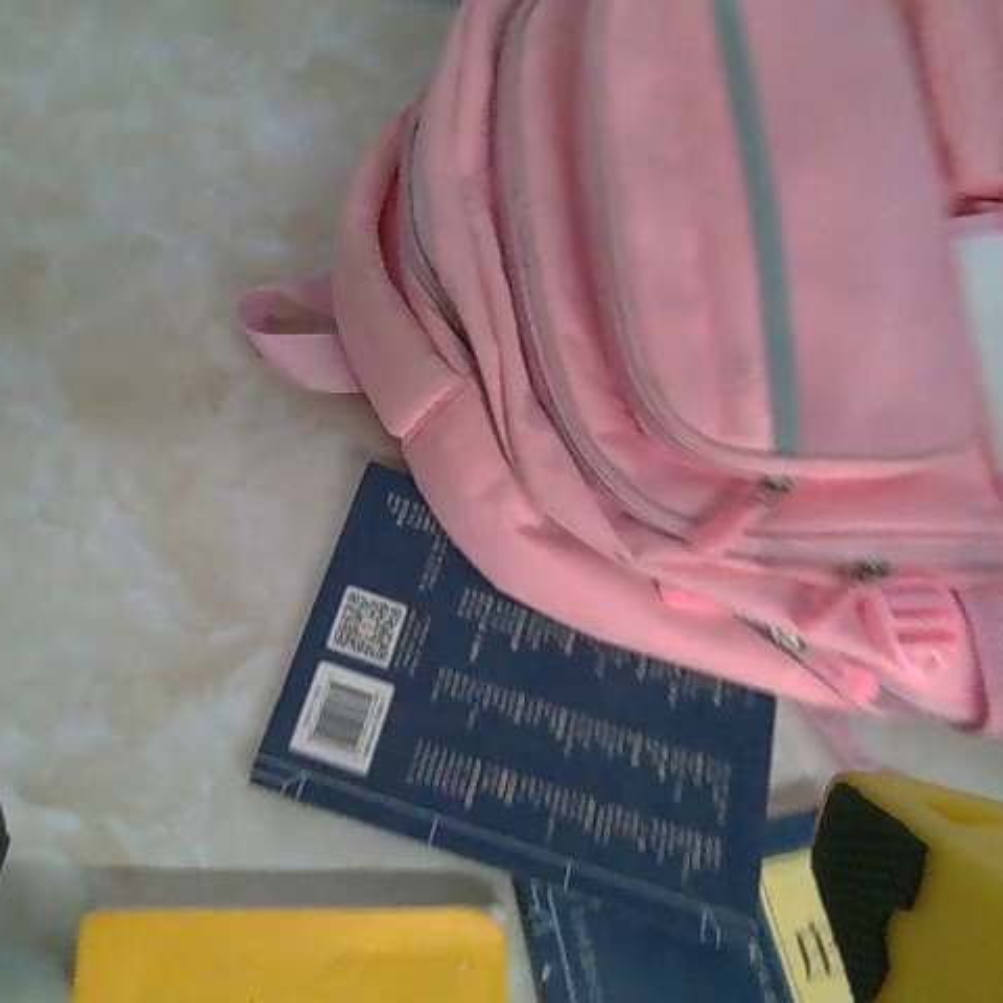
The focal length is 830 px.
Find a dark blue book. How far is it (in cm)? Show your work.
Pixel: (538, 724)
Edge pixels: (309, 620), (768, 788)
Size in pixels = √((768 − 309)² + (788 − 620)²) = 489 px
True size ≈ 18.3 cm
Distance from the camera = focal length × true size ÷ size in pixels = 830 × 18.3 ÷ 489 = 31.1 cm
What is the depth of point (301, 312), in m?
0.34
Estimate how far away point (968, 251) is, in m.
0.33
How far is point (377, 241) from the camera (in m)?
0.31
